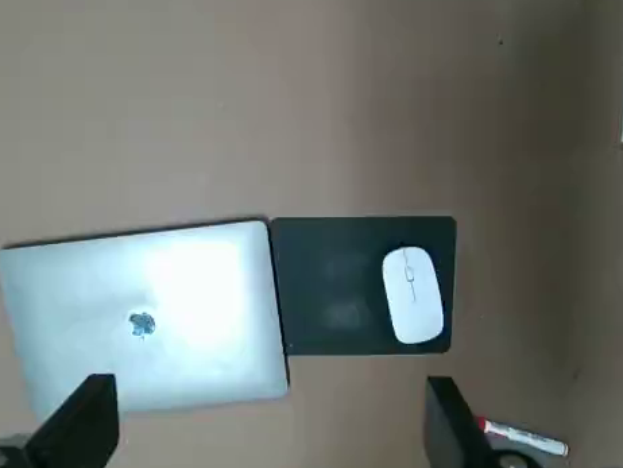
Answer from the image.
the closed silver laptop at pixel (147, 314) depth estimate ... 59.1 centimeters
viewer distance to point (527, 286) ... 60.6 centimeters
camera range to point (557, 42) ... 54.8 centimeters
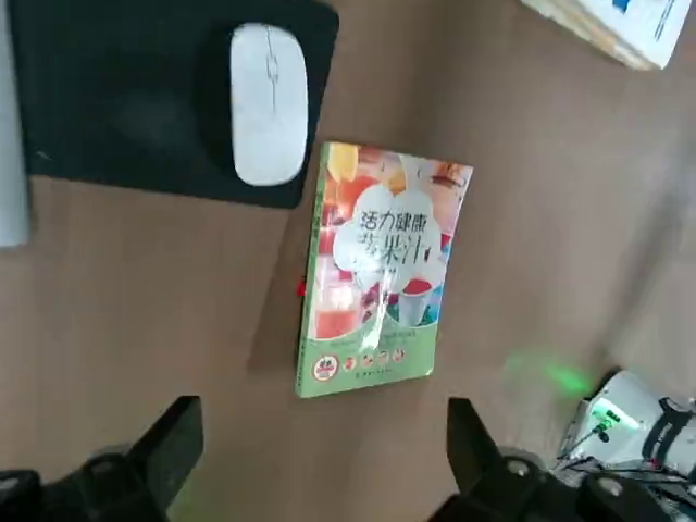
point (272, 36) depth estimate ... 29.8 centimeters
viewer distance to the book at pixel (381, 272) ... 42.7 centimeters
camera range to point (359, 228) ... 39.8 centimeters
